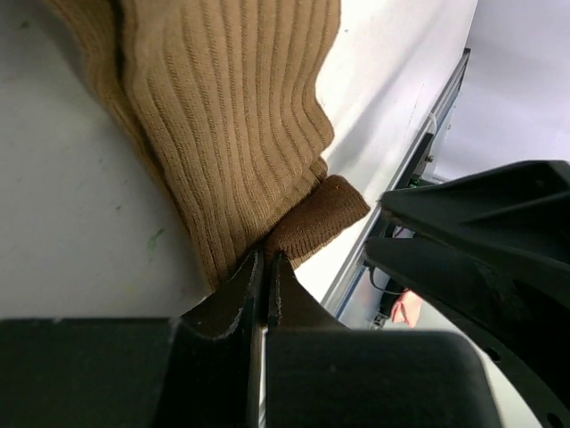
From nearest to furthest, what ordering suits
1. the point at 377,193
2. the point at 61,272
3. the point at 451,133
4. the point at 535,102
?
the point at 61,272 < the point at 377,193 < the point at 535,102 < the point at 451,133

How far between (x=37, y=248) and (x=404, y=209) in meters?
0.14

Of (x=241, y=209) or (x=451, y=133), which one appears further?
(x=451, y=133)

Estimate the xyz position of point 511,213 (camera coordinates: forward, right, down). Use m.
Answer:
(0.151, 0.100, -0.001)

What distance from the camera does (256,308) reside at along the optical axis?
0.09 meters

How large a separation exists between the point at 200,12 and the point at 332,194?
0.09 meters

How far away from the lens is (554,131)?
565 mm

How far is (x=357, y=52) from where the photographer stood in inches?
6.99

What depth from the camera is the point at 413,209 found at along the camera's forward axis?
0.529 feet

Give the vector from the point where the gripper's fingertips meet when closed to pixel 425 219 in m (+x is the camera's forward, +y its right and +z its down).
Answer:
(0.007, 0.070, -0.016)

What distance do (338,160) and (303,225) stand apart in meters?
0.08

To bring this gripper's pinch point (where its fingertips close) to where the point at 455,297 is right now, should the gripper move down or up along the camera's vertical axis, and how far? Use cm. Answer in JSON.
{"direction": "down", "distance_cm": 2.3}

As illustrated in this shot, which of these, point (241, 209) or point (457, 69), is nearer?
point (241, 209)

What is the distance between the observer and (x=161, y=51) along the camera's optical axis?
0.07 meters

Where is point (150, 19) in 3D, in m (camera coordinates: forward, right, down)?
(0.065, -0.025, -0.037)

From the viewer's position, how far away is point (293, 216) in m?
0.15

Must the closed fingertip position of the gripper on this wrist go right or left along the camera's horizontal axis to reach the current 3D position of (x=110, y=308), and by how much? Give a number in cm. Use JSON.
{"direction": "left", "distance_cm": 4.2}

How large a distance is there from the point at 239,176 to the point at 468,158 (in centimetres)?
70.3

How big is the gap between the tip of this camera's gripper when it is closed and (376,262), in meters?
0.07

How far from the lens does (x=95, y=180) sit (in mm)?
78

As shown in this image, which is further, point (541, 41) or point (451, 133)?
point (451, 133)

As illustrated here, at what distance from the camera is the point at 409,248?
19.2cm

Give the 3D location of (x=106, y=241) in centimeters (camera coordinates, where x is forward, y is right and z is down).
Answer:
(8.7, -4.5, 0.6)

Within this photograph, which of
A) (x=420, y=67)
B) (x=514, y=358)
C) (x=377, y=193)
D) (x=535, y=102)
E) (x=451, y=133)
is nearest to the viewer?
(x=514, y=358)

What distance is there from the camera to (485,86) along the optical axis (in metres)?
0.57

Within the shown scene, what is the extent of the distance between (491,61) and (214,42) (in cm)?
60.7

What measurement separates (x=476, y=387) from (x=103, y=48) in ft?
0.25
